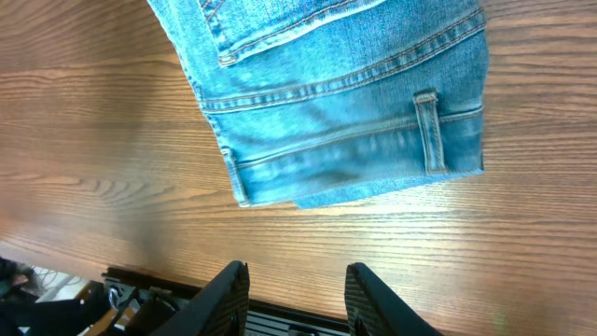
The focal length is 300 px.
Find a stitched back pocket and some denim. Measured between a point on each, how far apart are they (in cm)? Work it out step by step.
Stitched back pocket: at (254, 24), depth ~ 24.4 cm
Denim: at (337, 82), depth ~ 25.3 cm
Gap across the image ~ 8.2 cm
Depth gap = 25.3 - 24.4 = 0.9 cm
Total distance = sqrt(gap across the image**2 + depth gap**2) = sqrt(8.2**2 + 0.9**2) = 8.2 cm
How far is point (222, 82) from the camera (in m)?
0.28
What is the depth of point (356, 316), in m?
0.08
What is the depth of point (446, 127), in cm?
24.5
